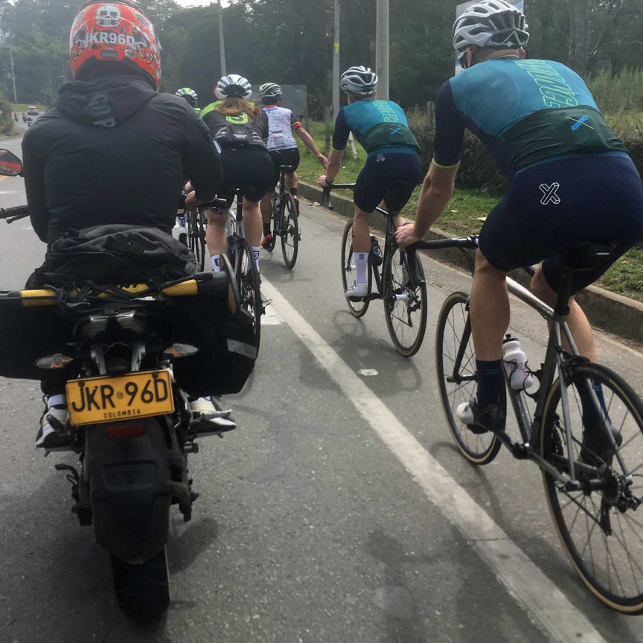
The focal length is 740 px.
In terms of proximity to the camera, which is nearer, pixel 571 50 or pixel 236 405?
pixel 236 405

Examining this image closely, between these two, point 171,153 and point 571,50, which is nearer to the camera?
point 171,153

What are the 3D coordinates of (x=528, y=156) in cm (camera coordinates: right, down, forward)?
(73, -58, 257)

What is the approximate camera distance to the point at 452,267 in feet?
27.0

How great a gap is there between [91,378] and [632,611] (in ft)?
6.09

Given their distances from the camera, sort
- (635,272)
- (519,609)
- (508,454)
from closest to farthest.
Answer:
(519,609), (508,454), (635,272)

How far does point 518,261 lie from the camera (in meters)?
2.73

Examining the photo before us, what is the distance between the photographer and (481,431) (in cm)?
327

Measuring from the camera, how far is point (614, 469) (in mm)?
2462

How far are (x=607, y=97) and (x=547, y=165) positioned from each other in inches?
629

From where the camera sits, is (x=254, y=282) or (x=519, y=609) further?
(x=254, y=282)

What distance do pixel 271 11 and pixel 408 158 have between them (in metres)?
57.0

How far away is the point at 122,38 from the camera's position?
2.76m

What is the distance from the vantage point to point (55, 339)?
2.40 metres

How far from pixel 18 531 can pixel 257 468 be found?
3.52 ft

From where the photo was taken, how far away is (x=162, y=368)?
7.47ft

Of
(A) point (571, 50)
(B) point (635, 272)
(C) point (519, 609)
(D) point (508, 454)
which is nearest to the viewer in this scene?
(C) point (519, 609)

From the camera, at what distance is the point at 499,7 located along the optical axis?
9.64 ft

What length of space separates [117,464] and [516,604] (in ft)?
4.70

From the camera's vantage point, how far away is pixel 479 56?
3.00 metres

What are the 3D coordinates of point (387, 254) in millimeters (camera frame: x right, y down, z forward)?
(486, -492, 5434)

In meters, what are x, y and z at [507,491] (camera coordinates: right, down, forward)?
(0.84, 0.76, 3.31)

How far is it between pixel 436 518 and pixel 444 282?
4.62m
